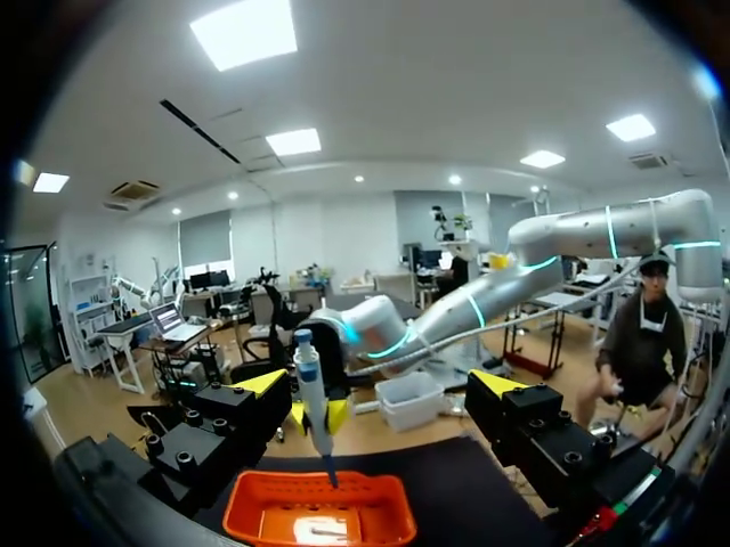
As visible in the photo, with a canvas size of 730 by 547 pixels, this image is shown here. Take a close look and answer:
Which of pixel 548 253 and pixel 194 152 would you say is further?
pixel 194 152

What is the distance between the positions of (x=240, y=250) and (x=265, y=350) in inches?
110.50

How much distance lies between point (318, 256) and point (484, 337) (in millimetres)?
3453

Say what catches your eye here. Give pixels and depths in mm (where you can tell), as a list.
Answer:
- orange bin [245,519]
- pipette [309,389]: 209 mm

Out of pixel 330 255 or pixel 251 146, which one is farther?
pixel 330 255

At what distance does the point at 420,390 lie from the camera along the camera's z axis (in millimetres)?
1670

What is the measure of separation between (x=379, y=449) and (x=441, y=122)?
10.084 feet

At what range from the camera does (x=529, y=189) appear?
15.120 ft

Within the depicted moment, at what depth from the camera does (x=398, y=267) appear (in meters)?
5.288

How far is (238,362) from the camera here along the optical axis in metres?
2.513

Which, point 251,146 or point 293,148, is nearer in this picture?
point 251,146

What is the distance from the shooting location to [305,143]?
2411 millimetres

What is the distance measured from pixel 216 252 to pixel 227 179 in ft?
7.621

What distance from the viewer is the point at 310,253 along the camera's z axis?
4.792m

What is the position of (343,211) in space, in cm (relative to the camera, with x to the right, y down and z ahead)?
(-68.9, -154.1, 488.2)

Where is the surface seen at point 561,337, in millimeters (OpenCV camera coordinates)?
(1684, 483, 1699)

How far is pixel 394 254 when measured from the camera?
5.232 metres

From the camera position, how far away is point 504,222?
5.348m
